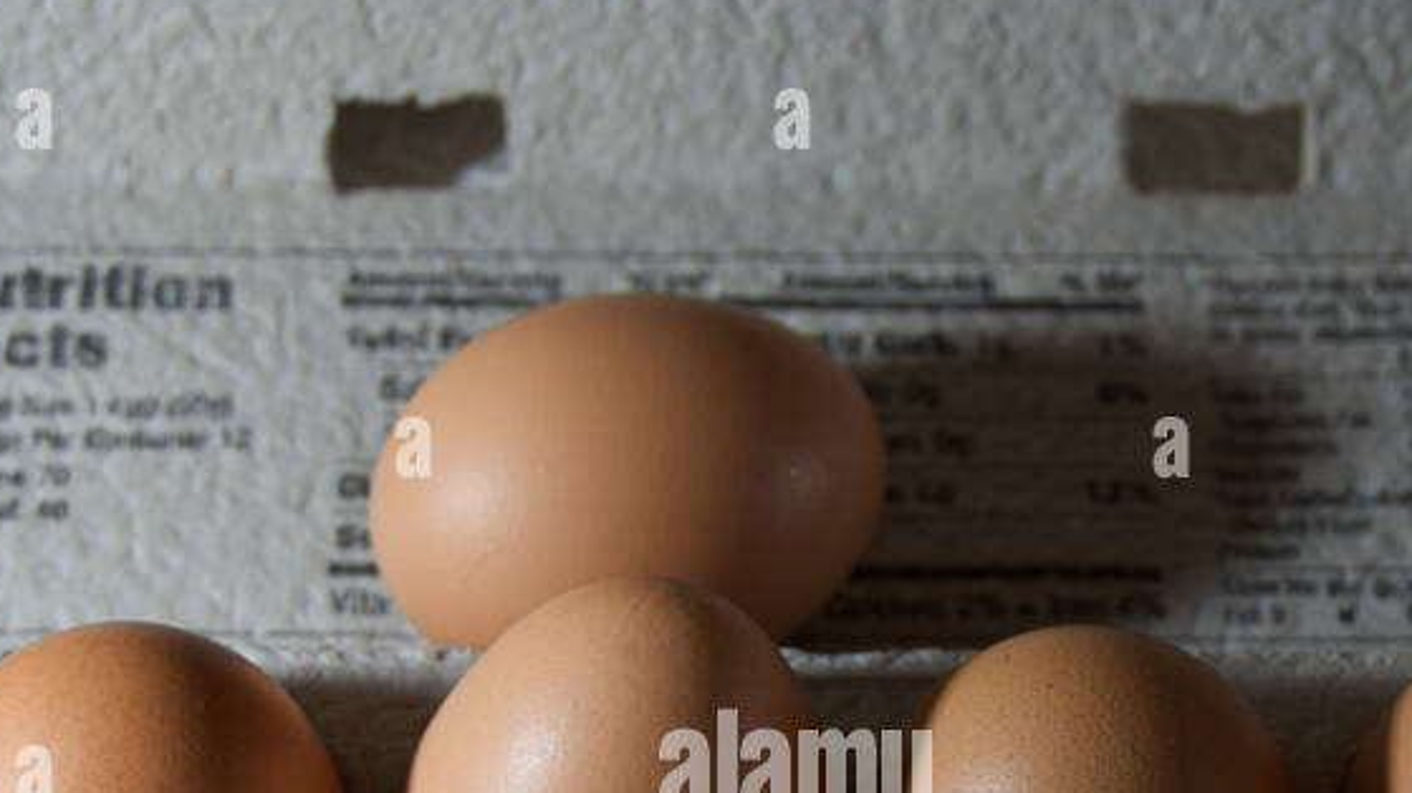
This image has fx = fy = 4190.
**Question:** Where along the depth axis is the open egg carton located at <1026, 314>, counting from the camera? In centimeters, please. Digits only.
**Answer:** 48.8

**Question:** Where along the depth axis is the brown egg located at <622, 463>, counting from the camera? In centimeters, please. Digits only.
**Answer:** 43.1

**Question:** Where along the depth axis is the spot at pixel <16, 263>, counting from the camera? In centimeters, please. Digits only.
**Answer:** 48.6

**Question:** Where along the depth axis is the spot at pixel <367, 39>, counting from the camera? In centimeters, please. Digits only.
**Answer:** 49.0

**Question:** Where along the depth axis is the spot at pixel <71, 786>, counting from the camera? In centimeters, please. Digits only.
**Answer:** 39.7

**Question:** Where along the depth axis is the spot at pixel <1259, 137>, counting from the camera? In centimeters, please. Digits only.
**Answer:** 50.2

